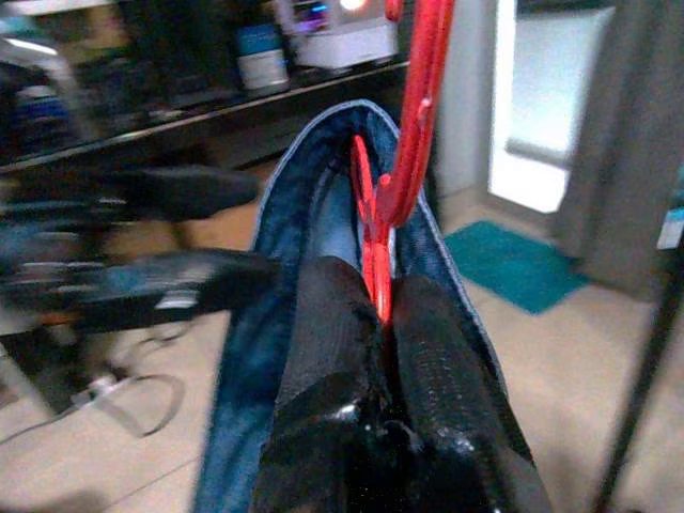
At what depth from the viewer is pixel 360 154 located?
0.551 ft

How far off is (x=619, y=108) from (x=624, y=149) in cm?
9.4

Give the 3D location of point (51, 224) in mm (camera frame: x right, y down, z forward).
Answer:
(-115, -11, 168)

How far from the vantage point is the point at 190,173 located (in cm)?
21.5

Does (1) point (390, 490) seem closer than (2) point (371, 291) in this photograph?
Yes

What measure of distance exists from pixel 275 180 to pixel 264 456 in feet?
0.467

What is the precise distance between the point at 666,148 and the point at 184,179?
1.088m

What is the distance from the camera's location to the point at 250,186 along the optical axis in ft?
0.724

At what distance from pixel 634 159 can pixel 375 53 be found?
2.248 ft

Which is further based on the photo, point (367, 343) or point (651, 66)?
point (651, 66)

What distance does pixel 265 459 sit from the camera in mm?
65

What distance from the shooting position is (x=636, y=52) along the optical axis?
3.059 feet

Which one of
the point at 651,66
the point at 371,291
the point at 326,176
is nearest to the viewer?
the point at 371,291

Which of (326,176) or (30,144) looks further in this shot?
(30,144)

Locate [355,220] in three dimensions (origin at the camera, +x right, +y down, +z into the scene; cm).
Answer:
(0.5, -1.3, 18.1)

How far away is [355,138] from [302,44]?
1141 millimetres

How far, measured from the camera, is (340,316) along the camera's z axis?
0.068 m

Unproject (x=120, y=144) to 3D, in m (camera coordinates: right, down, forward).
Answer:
(-0.506, -0.244, 0.966)

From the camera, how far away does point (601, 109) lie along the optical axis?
3.336 ft

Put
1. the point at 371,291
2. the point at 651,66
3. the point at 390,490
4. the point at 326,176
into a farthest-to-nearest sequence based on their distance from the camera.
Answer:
1. the point at 651,66
2. the point at 326,176
3. the point at 371,291
4. the point at 390,490

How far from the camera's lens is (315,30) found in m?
1.122

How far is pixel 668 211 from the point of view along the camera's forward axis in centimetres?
98.9

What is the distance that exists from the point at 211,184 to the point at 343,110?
0.084m
